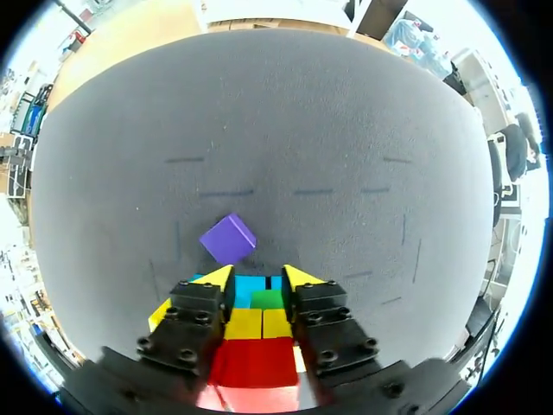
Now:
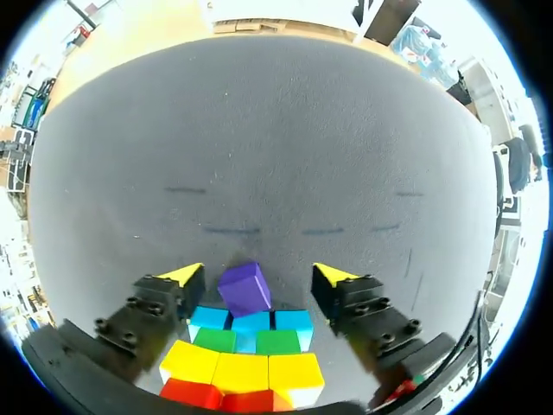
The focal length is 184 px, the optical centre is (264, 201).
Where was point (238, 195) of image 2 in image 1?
[233, 161]
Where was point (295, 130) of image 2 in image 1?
[282, 105]
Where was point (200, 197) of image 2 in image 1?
[199, 164]
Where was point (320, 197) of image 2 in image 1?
[308, 160]
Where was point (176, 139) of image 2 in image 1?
[179, 118]
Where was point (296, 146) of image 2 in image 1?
[284, 118]
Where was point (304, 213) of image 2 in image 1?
[294, 175]
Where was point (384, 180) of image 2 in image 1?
[369, 146]
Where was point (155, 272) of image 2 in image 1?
[155, 241]
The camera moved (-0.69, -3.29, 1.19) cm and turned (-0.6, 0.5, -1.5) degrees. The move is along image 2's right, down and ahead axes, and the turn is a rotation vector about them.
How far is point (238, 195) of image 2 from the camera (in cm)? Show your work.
Match in image 1: (233, 161)
Lens distortion: small
With the camera's turn undone = (233, 161) rotated by (0.6, -0.5, 1.5) degrees = (232, 158)
Parallax in y = 158 - 195 = -37 px
Pixels from centre = 158 - 201 = -43 px
Depth = (focal length * move down - pixels from centre * move ahead) / parallax = (184 * (-3.29) - (-43) * 1.19) / (-37) = (-605.36 - (-51.17)) / (-37) = -554.19 / (-37) = 15.0 cm
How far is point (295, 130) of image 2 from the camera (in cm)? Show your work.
Match in image 1: (282, 105)
Lens distortion: too large to triangulate
Depth: about 14.2 cm
